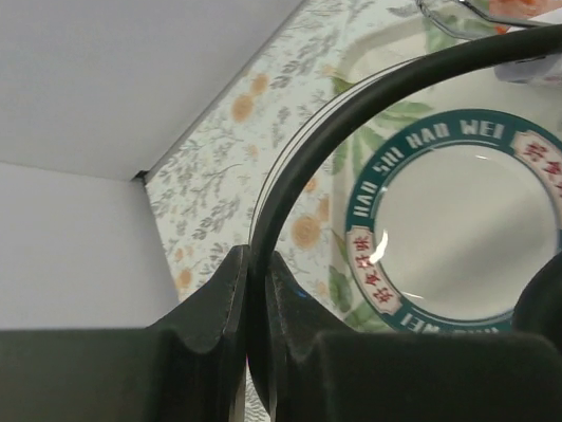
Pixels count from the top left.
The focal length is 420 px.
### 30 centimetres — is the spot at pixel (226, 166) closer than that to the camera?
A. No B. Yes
A. No

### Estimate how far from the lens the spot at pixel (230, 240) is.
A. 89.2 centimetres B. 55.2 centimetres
B. 55.2 centimetres

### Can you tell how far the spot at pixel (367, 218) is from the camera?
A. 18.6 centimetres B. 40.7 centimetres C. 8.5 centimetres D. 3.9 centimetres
B. 40.7 centimetres

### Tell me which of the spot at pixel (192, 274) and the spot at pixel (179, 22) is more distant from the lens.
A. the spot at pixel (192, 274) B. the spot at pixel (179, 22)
A. the spot at pixel (192, 274)

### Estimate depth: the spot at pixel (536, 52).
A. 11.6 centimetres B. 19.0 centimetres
A. 11.6 centimetres

